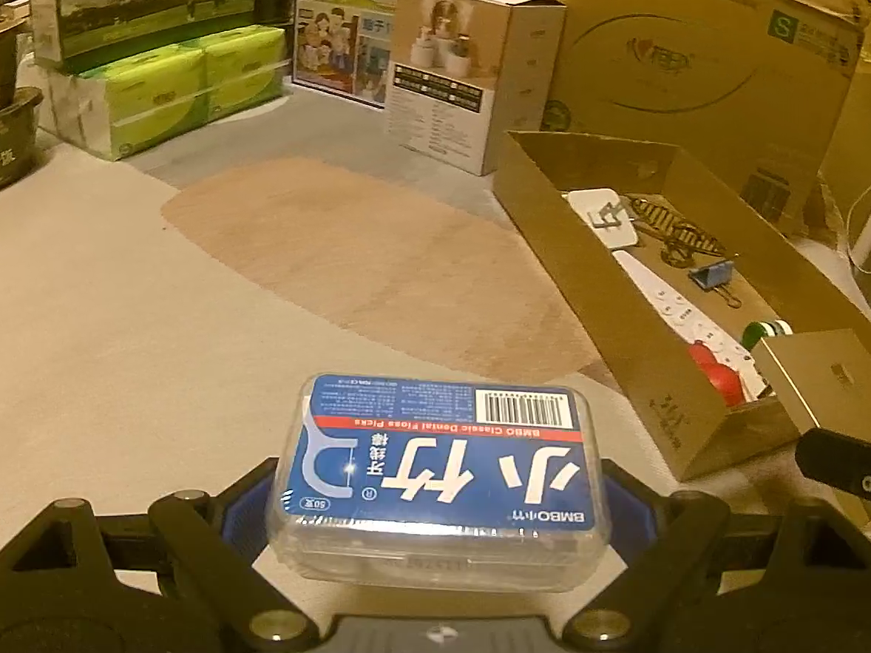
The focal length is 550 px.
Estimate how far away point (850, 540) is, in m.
0.068
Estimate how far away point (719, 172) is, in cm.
53.1
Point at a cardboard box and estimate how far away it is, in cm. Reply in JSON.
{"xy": [474, 49], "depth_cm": 46.9}
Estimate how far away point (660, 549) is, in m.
0.077
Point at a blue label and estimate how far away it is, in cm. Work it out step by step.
Position in the image: (387, 450)
Edge pixels: (297, 445), (586, 462)
Span in the image = √((586 − 297)² + (462 − 445)²) = 289 px
Real span ≈ 6.9 cm
Depth = focal length × real span ÷ span in the image = 550 × 6.9 ÷ 289 = 13.1 cm
